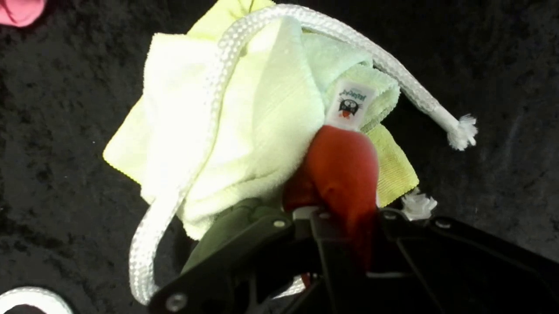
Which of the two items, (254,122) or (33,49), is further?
(33,49)

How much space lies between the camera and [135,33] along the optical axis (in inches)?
9.65

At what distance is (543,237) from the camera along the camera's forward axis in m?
0.267

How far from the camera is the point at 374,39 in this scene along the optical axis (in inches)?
9.60

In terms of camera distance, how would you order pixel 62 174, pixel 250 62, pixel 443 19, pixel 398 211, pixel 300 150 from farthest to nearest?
pixel 62 174 > pixel 443 19 > pixel 250 62 > pixel 300 150 > pixel 398 211

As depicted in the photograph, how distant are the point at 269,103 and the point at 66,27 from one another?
18.6 centimetres

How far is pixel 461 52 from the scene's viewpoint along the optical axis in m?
0.245

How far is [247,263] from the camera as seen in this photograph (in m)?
0.100

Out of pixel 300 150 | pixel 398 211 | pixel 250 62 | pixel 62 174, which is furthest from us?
pixel 62 174

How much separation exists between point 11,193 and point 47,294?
3.56 inches

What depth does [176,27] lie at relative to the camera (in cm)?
24.4

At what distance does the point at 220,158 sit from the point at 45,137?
0.561 ft

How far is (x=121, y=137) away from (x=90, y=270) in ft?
0.421

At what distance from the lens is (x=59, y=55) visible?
0.248 m

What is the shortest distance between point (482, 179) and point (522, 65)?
3.63 inches

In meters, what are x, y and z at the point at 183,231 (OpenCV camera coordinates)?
(-0.082, 0.061, 0.268)

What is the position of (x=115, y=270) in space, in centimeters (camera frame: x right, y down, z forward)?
(-14.1, 9.5, 27.3)

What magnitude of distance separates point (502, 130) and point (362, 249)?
19.9 centimetres

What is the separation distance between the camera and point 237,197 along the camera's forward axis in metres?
0.179

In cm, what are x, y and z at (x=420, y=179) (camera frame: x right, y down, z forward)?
(11.4, 1.6, 26.1)

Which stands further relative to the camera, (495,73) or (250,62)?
(495,73)

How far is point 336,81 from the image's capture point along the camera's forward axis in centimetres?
17.2

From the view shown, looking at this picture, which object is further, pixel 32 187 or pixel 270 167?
pixel 32 187
